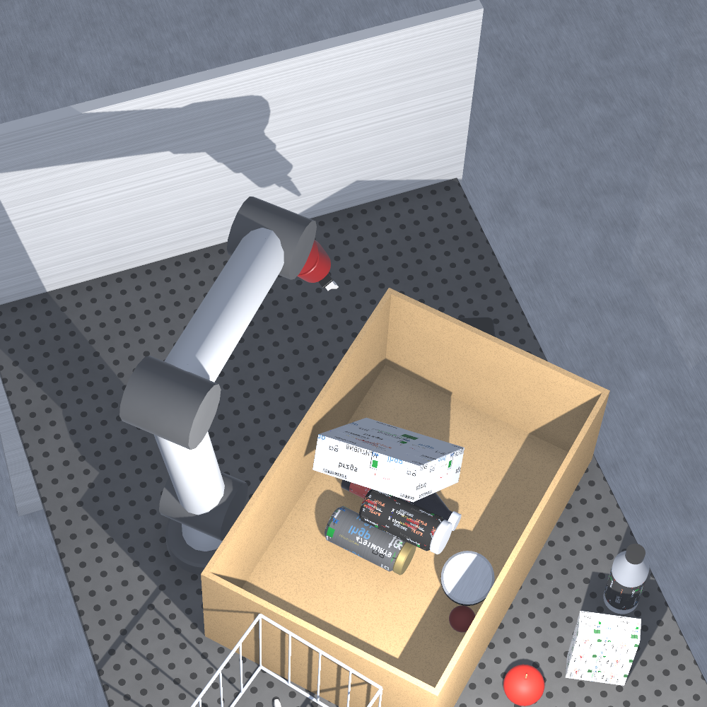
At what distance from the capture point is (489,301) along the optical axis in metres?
3.638

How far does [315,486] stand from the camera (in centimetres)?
342.3

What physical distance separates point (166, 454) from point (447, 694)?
22.14 inches

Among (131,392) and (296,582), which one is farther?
(296,582)

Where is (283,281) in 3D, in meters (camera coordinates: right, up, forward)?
(-0.123, 0.128, 3.647)

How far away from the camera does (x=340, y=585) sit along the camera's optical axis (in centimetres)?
332.6

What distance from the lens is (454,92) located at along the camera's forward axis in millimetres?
3565

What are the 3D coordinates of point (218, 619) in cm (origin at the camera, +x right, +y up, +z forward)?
(-20.9, -41.2, 319.1)

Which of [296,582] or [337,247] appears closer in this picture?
[296,582]

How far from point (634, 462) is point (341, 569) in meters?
1.180

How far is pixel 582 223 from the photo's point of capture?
4676 mm

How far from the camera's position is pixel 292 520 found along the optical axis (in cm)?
338.7

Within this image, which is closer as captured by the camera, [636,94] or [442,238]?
[442,238]

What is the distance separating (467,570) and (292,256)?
1.896ft

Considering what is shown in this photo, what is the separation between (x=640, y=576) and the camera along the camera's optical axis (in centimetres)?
322.1

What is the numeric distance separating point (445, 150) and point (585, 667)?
3.289 ft

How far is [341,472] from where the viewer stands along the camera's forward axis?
3242mm
